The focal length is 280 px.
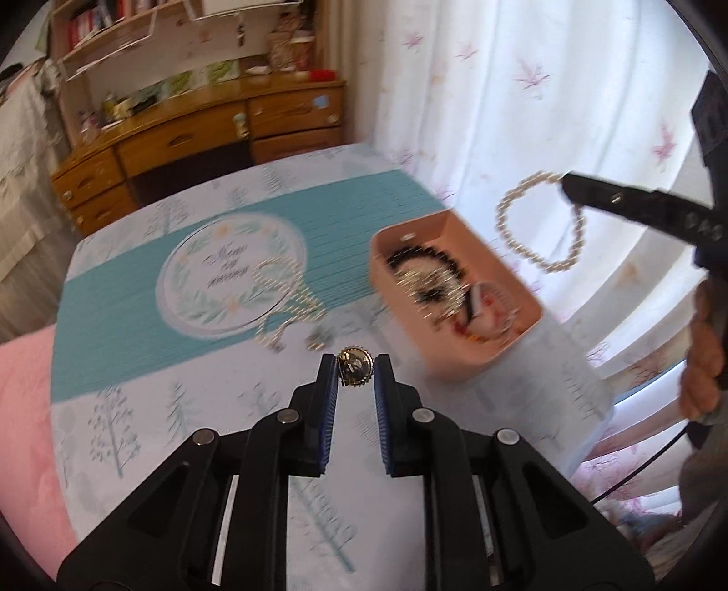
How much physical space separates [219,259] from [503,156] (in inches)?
18.25

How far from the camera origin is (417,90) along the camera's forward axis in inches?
20.89

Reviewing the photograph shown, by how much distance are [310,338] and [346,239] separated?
0.482 ft

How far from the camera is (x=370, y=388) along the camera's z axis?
9.48 inches

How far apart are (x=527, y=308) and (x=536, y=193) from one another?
23.3 centimetres

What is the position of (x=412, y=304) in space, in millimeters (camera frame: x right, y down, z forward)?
(50, 16, 247)

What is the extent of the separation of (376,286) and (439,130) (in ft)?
1.413

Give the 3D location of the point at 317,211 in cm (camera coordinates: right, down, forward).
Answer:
(-5.7, -10.9, 39.6)

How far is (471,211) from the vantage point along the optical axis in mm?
501

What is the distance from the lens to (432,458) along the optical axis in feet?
0.194

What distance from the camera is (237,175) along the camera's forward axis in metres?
0.467

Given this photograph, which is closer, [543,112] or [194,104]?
[543,112]

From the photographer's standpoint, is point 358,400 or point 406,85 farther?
point 406,85

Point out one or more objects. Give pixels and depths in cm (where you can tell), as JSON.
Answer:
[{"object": "teal mat", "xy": [136, 296], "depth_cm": 28.9}, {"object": "pink bedspread", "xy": [22, 409]}, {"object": "wooden desk", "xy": [205, 132], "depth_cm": 74.5}, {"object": "table", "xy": [205, 409], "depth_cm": 21.6}, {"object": "white curtain", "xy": [523, 91], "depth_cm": 29.1}, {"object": "bracelet", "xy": [542, 223]}]

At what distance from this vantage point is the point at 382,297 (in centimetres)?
30.4

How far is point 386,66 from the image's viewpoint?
0.551m

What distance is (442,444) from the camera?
0.207 ft
